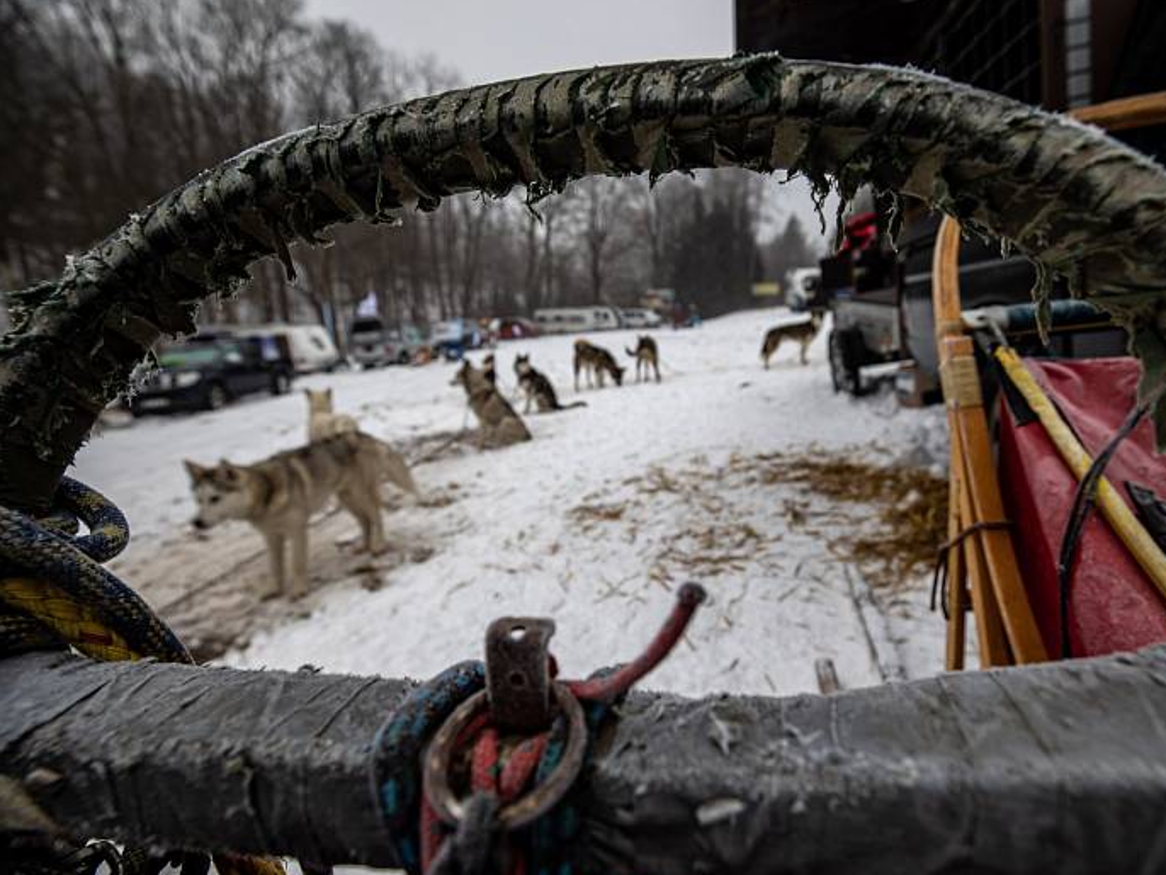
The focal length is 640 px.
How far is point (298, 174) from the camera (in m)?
0.425
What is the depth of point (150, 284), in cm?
45.3
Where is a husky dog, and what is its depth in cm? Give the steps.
Pixel: (301, 495)
Opposite edges: (194, 517), (410, 476)
Size in pixels = √((410 - 194)² + (517 - 476)²) = 220 px
True size ≈ 80.0 cm
Depth = focal length × true size / size in pixels = 640 × 80.0 / 220 = 232.7 cm
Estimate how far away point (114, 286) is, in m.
0.446
